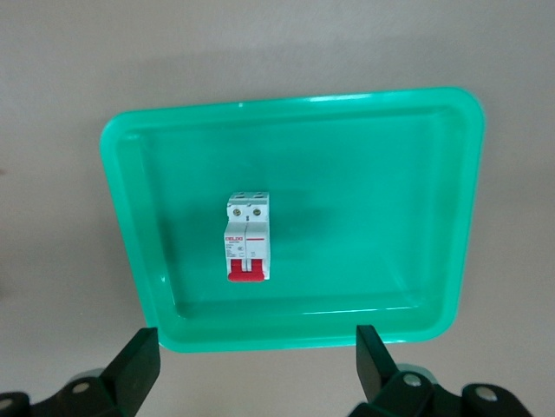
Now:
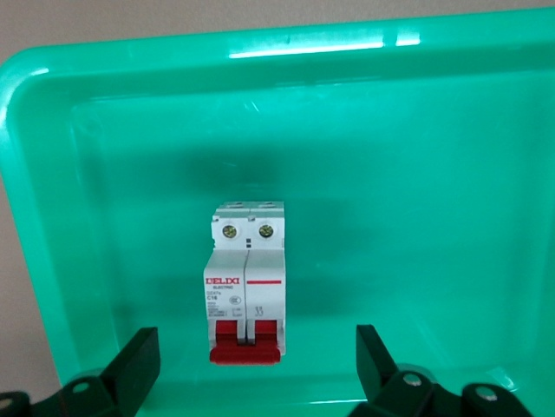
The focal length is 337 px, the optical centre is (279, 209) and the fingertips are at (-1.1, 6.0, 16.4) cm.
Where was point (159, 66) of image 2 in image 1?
[194, 121]
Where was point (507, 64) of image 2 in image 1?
[404, 112]
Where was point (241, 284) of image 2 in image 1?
[243, 240]
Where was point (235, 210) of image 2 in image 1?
[239, 199]
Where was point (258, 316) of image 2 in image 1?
[252, 257]
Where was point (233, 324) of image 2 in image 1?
[239, 261]
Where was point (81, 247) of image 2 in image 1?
[148, 218]
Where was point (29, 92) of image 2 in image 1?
[121, 135]
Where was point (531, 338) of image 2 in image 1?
[425, 274]
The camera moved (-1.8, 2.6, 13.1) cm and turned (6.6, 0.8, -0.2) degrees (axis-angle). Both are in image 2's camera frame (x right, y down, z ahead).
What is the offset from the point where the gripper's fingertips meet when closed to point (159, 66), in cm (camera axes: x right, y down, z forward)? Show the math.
Match in image 1: (194, 121)
Lens distortion: small
Without the rotation = (194, 121) rotated by (-6.6, -0.8, 0.2) degrees = (191, 161)
Parallax in y = 161 − 66 = 95 px
Pixels from centre = 161 − 209 = -48 px
Depth = (focal length × move down − pixels from centre × move ahead) ÷ parallax = (337 × 2.6 − (-48) × 13.1) ÷ 95 = (876.2 − (-628.8)) ÷ 95 = 1505 ÷ 95 = 15.8 cm
Right of the camera = (x − centre x) × depth ÷ focal length = (159 − 279) × 15.8 ÷ 337 = -5.6 cm
Down from the camera = (y − centre y) × depth ÷ focal length = (66 − 209) × 15.8 ÷ 337 = -6.7 cm
Offset = (right, down, depth) − fingertips = (-5.6, -6.7, 15.8) − (-1.1, 6.0, 16.4) = (-4.5, -12.7, -0.6) cm
Between the fingers? no
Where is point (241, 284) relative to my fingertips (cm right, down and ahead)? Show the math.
Match in image 1: (243, 240)
Lens distortion: small
Without the rotation = (243, 240) rotated by (-6.6, -0.8, 0.2) degrees = (237, 280)
Parallax in x = 237 − 241 = -4 px, too small to triangulate
Depth by eye ≈ 14.8 cm
Right of the camera = (x − centre x) × depth ÷ focal length = (241 − 279) × 14.8 ÷ 337 = -1.7 cm
Down from the camera = (y − centre y) × depth ÷ focal length = (284 − 209) × 14.8 ÷ 337 = 3.3 cm
Offset = (right, down, depth) − fingertips = (-1.7, 3.3, 14.8) − (-1.1, 6.0, 16.4) = (-0.6, -2.7, -1.6) cm
Between the fingers? no
